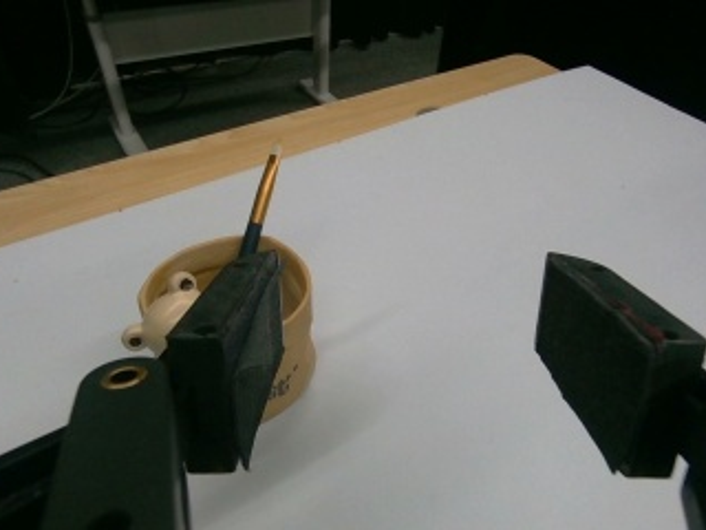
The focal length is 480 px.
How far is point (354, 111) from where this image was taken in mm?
537

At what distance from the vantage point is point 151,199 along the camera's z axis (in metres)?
0.413

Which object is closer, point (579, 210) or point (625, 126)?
point (579, 210)

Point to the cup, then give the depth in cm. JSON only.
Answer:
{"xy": [298, 321], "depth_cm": 21.9}

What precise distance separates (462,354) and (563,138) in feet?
1.007

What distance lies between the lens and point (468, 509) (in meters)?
0.232

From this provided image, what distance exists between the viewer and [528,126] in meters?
0.498

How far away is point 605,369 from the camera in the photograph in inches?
3.09

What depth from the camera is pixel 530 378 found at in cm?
28.7

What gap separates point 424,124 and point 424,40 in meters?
2.213

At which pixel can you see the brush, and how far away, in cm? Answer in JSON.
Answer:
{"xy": [263, 199], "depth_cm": 23.9}

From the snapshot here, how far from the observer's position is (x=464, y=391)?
0.278 metres

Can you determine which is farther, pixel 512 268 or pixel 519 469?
pixel 512 268

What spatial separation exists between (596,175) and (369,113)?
0.806ft

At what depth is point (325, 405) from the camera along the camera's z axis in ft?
0.874

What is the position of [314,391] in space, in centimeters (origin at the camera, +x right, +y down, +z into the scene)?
(-2.2, 7.2, 27.2)

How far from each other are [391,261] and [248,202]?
0.415 feet

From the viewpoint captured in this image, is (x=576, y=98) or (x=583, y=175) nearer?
(x=583, y=175)

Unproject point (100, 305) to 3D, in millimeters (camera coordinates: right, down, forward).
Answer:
(-160, 26, 306)
